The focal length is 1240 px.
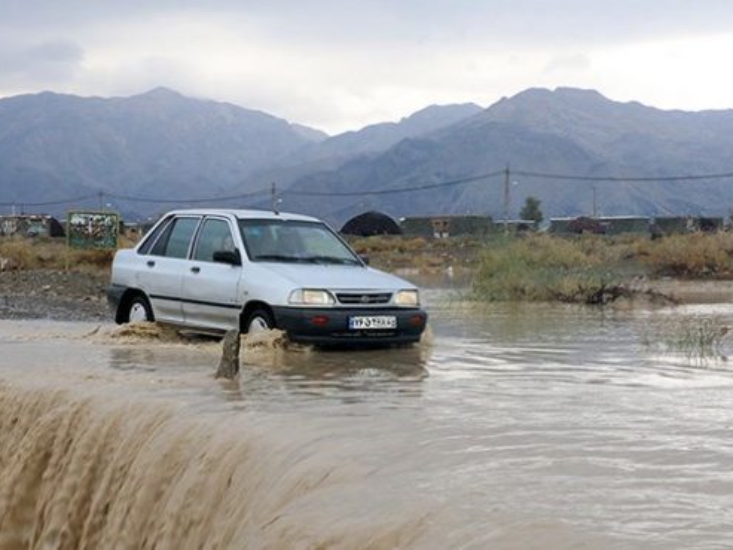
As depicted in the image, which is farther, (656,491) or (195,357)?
(195,357)

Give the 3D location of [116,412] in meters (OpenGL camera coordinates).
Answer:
(-1.61, -0.89, -7.97)

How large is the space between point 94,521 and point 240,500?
1523 mm

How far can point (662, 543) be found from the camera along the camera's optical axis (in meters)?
4.49

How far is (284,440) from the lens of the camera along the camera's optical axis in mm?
6741

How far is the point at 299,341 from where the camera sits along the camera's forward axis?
11.5 m

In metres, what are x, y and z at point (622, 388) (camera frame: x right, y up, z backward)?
(1.93, -0.86, -9.34)

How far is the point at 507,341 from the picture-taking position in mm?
14066

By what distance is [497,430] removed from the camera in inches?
282

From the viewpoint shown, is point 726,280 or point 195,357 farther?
point 726,280

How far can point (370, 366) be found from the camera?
1085 centimetres

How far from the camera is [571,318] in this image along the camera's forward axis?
59.2 feet

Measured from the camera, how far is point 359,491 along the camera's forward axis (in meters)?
5.49

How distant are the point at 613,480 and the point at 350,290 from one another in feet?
20.1

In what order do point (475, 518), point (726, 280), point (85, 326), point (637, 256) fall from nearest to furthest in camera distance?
1. point (475, 518)
2. point (85, 326)
3. point (726, 280)
4. point (637, 256)

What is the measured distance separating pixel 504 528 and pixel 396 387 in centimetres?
464

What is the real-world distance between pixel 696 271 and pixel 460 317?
1782 centimetres

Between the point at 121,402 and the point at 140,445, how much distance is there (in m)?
0.93

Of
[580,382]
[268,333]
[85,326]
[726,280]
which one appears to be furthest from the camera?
[726,280]

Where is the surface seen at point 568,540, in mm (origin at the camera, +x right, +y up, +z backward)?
(743, -975, -4548)

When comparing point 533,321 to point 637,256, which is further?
point 637,256

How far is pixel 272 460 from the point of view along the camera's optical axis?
20.9 ft

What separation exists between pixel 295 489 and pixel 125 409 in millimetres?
2544
